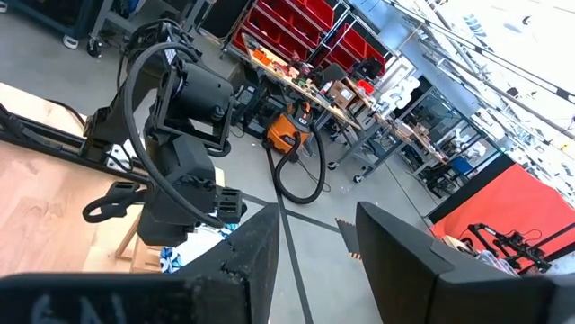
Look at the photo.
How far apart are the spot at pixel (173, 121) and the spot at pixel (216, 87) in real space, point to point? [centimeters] 6.1 cm
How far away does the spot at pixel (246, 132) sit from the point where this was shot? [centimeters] 328.5 cm
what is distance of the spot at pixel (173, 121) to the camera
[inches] 12.6 in
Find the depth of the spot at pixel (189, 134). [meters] 0.319 m
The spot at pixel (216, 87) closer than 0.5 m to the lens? yes
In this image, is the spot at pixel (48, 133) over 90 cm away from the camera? no
